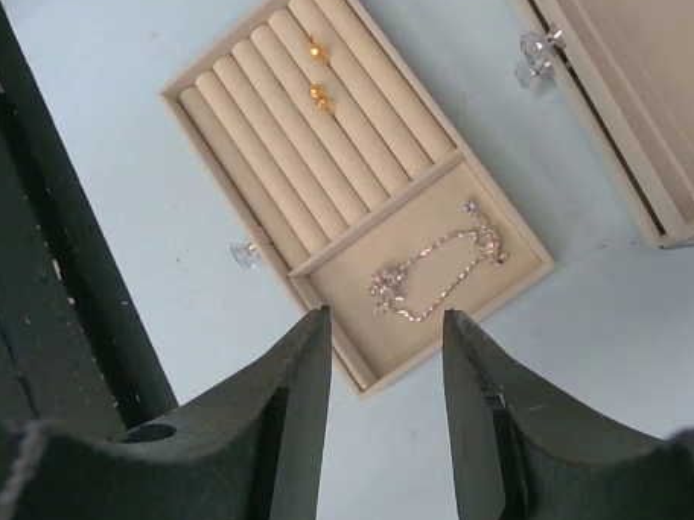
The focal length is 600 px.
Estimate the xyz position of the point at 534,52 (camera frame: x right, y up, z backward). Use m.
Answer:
(0.093, 0.103, -0.287)

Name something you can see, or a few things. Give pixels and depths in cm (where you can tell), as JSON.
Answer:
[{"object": "clear-lidded box", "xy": [688, 82]}, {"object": "thin silvery chain", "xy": [432, 265]}, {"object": "beige slotted tray", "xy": [254, 143], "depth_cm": 37.3}]

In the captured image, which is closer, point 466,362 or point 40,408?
point 466,362

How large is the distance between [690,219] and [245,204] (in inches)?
9.72

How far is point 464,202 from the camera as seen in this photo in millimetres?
343

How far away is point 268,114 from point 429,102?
0.333 feet

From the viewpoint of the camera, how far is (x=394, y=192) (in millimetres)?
345

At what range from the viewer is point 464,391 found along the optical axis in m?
0.102

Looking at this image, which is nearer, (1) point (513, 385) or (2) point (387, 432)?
(1) point (513, 385)

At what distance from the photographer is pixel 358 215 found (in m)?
0.352

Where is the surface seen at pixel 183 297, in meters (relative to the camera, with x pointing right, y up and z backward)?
(-0.107, -0.024, -0.401)

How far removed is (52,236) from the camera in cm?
43.4

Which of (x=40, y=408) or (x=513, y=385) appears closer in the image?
(x=513, y=385)

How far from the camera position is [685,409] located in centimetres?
31.0

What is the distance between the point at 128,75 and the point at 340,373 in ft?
0.818

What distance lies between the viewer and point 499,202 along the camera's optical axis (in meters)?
0.328

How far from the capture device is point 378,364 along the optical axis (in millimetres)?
354

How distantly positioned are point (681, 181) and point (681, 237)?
27 millimetres
